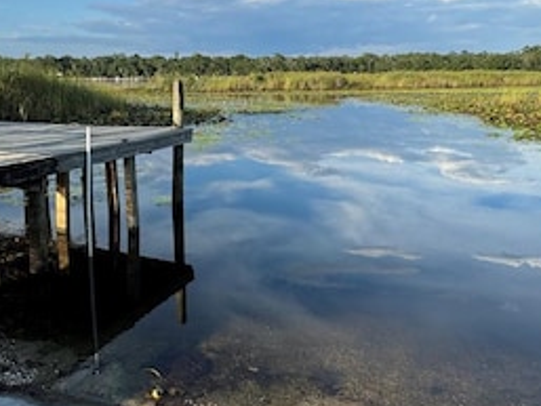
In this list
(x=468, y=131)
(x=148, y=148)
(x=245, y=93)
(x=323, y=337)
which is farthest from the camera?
(x=245, y=93)

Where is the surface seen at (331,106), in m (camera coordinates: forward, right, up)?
(31.66, 3.06, 5.16)

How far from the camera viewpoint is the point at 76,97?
16.5m

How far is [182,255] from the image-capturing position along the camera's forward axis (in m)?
7.71

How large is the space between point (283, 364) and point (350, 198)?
6.33 metres

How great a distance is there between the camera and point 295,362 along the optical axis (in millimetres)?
4911

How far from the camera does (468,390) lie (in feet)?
15.2

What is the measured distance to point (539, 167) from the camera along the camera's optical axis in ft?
46.3

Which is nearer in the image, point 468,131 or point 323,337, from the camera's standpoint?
point 323,337

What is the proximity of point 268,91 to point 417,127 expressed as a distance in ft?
69.7

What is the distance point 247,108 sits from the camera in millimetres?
29039

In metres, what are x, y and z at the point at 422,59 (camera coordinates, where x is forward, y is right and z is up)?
(69.95, 17.01, 16.61)

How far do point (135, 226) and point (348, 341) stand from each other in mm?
3411

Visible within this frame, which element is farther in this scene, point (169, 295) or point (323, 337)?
point (169, 295)

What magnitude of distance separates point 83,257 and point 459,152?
37.6 feet

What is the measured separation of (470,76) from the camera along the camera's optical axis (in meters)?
49.1

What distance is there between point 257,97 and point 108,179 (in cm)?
2940

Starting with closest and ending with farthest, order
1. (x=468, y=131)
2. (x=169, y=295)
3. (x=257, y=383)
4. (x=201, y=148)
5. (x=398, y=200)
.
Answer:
(x=257, y=383)
(x=169, y=295)
(x=398, y=200)
(x=201, y=148)
(x=468, y=131)

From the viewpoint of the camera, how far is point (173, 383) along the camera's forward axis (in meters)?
4.44

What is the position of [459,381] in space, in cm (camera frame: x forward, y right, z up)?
(476, 138, -131)

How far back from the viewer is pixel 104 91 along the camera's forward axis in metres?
19.6

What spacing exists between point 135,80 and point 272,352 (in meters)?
38.3

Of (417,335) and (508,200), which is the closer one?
(417,335)
